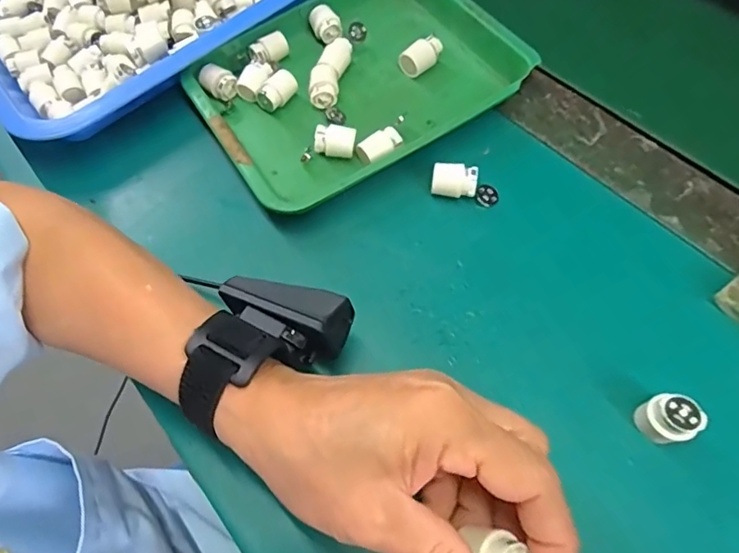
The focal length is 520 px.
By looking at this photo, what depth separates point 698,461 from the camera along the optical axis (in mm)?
291

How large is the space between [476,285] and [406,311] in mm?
46

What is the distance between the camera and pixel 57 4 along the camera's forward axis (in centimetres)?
40.2

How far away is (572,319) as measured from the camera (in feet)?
1.063

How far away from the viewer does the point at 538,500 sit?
199mm

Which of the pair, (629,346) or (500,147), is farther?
(500,147)

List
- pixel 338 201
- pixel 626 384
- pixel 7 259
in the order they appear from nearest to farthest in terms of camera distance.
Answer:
pixel 7 259 < pixel 626 384 < pixel 338 201

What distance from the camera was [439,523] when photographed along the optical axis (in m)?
0.212

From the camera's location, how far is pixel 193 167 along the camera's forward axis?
1.178ft

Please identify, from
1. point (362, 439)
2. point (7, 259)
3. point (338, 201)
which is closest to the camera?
point (362, 439)

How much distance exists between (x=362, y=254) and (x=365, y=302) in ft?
0.109

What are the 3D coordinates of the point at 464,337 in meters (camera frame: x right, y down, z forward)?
(0.051, 0.034, 0.314)

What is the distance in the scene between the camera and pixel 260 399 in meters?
0.214

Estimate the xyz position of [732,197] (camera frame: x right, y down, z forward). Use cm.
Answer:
(21.7, -5.0, 35.7)

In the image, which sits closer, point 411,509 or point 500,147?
point 411,509

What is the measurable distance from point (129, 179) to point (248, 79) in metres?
0.115

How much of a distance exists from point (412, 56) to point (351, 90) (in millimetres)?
50

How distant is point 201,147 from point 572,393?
28.6 centimetres

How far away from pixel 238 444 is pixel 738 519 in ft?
0.772

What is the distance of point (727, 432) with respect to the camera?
299mm

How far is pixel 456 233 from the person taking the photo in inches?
13.55

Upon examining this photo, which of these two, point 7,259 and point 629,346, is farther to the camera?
point 629,346

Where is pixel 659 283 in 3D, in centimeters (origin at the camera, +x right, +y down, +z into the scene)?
(16.3, 0.2, 33.4)
